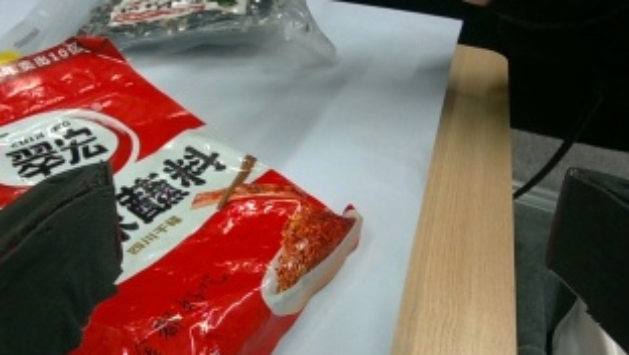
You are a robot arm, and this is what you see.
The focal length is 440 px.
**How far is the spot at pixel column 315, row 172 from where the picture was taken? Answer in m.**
Along the camera's viewing axis, the spot at pixel column 315, row 172 is 0.25m out.

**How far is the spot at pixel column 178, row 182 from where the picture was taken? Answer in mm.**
The estimated depth of the spot at pixel column 178, row 182 from the camera is 205mm.

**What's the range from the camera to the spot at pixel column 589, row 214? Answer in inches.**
Looking through the camera, the spot at pixel column 589, row 214 is about 3in away.

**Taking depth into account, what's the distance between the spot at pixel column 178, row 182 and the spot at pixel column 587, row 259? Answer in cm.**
Measured in 3D, the distance from the spot at pixel column 178, row 182 to the spot at pixel column 587, row 259 is 17cm.

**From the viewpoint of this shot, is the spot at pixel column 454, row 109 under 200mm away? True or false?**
False

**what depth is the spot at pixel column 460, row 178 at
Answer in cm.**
The camera sees the spot at pixel column 460, row 178 at a depth of 28cm.

